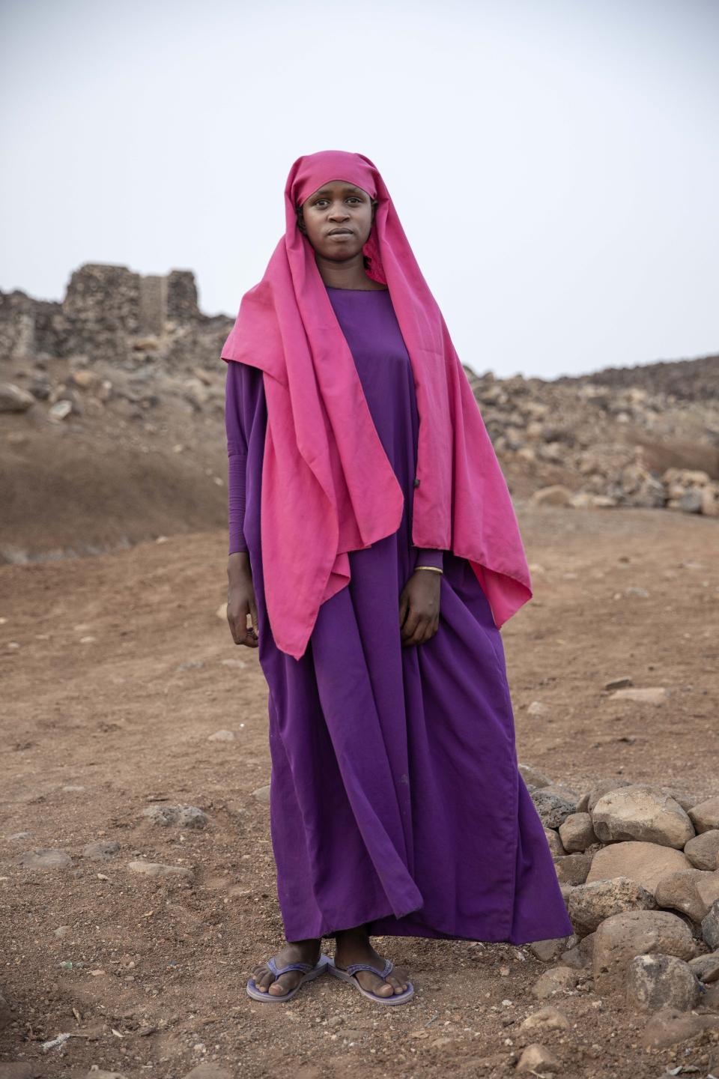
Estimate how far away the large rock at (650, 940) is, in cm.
220.9
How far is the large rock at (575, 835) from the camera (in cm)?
296.3
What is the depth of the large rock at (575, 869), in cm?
285.2
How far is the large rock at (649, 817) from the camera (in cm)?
285.5
